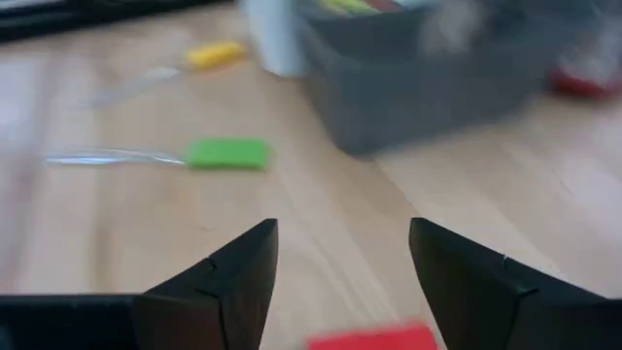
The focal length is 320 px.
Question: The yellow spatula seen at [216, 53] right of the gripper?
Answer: Nope.

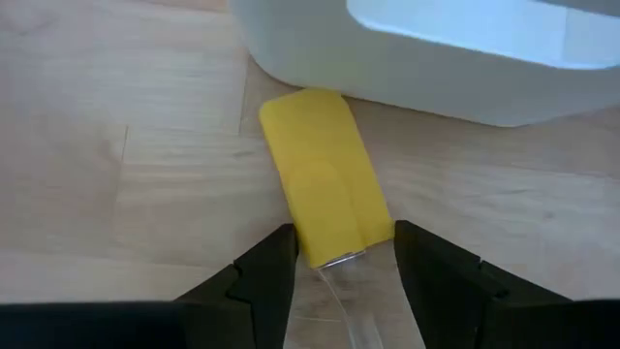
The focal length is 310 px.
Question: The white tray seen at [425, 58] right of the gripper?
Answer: Yep.

